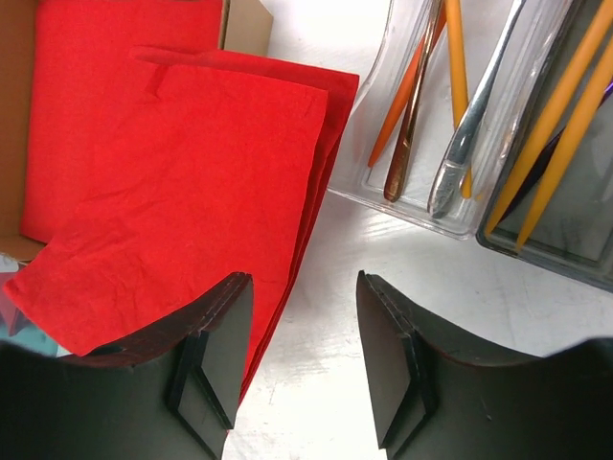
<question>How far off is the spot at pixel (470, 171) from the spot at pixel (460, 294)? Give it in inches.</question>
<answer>3.0 in.</answer>
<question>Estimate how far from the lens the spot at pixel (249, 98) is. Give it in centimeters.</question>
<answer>19.3 cm.</answer>
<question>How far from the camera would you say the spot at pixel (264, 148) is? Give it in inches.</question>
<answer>7.6 in.</answer>
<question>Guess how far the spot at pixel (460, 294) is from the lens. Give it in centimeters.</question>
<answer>23.4 cm.</answer>
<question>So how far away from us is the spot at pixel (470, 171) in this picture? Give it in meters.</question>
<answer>0.217 m.</answer>
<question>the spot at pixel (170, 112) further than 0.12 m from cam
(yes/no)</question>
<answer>Yes.</answer>
